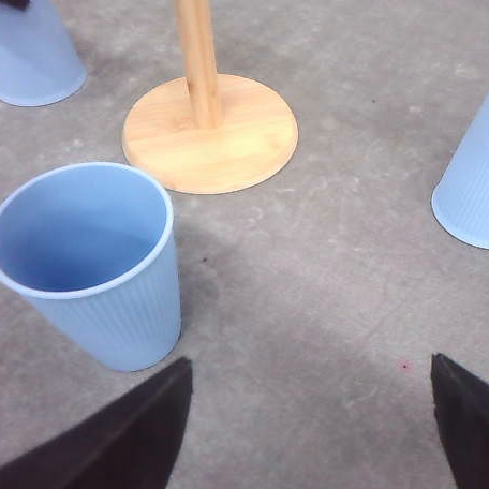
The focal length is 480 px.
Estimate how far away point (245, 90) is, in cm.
45.3
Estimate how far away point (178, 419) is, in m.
0.113
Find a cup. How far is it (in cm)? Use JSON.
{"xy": [79, 240], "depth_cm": 27.7}
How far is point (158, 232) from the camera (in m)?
0.264
